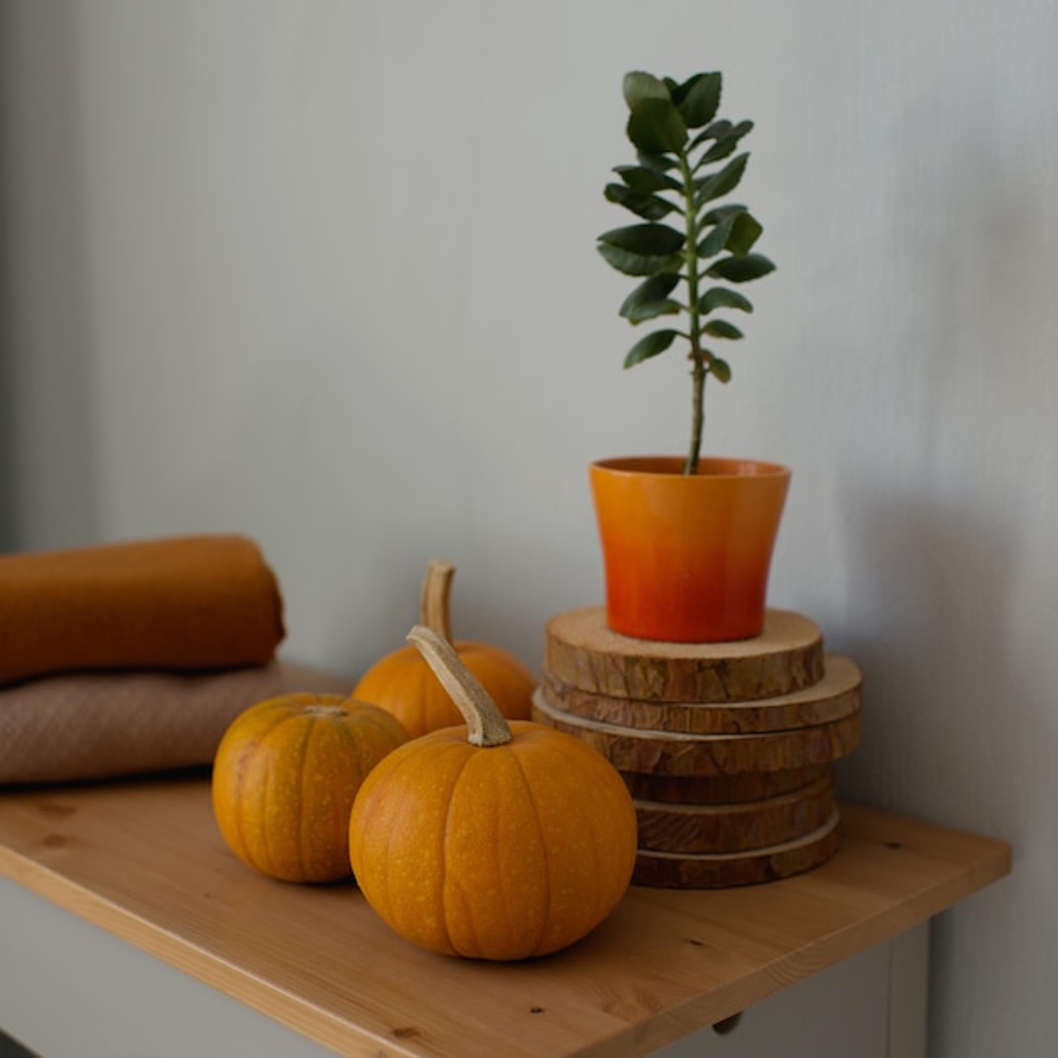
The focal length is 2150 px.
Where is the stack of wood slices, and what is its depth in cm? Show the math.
Position in the image: (712, 742)
Endpoints: (546, 644), (837, 817)
Apparent size = √((837 - 546)² + (817 - 644)²) = 339 px
Real size ≈ 15.7 cm
Depth = focal length · real size / apparent size = 2150 · 15.7 / 339 = 99.6 cm
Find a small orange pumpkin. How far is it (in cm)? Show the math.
Position in the image: (492, 830)
Endpoints: (381, 763), (614, 905)
Apparent size = √((614 - 381)² + (905 - 763)²) = 273 px
Real size ≈ 11.6 cm
Depth = focal length · real size / apparent size = 2150 · 11.6 / 273 = 91.4 cm
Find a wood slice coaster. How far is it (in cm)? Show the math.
Position in the image: (705, 746)
Endpoints: (533, 715), (850, 749)
Apparent size = √((850 - 533)² + (749 - 715)²) = 319 px
Real size ≈ 14.7 cm
Depth = focal length · real size / apparent size = 2150 · 14.7 / 319 = 99.1 cm
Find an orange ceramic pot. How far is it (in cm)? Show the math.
Position in the image: (687, 545)
Endpoints: (676, 641), (703, 457)
Apparent size = √((703 - 676)² + (641 - 457)²) = 186 px
Real size ≈ 8.8 cm
Depth = focal length · real size / apparent size = 2150 · 8.8 / 186 = 101.7 cm
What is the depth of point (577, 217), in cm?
119.8
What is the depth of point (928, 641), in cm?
106.0
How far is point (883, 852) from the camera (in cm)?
103.3
